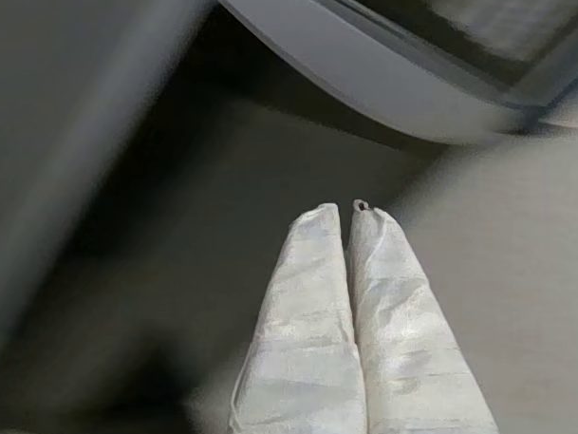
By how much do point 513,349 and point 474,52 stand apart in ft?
0.657

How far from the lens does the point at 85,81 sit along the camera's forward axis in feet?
0.833

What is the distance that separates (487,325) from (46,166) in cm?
30.2

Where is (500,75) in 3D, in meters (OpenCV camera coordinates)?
(0.119, -0.079, 0.352)

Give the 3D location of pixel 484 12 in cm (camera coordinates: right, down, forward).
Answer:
(9.6, -10.0, 30.9)

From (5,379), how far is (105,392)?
0.276ft

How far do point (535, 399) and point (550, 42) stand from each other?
0.222 metres

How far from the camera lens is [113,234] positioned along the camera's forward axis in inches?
12.17

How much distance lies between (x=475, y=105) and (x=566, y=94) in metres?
0.109

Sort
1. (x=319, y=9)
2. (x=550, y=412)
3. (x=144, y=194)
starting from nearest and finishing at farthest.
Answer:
(x=319, y=9) → (x=144, y=194) → (x=550, y=412)

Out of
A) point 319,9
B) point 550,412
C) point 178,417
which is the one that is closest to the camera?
point 319,9

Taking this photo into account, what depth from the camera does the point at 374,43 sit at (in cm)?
26.0

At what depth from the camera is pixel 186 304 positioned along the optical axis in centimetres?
37.2

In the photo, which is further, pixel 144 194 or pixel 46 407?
pixel 46 407

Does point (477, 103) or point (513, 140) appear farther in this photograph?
point (513, 140)

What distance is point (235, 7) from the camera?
227 millimetres

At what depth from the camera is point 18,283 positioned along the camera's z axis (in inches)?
12.18

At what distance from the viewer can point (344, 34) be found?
0.823ft

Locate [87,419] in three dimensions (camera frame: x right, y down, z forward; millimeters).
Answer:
(-157, 157, 462)

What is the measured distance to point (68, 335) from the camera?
35.1 cm

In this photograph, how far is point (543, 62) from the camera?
14.42 inches

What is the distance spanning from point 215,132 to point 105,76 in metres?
0.059

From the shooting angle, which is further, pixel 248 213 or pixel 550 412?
pixel 550 412
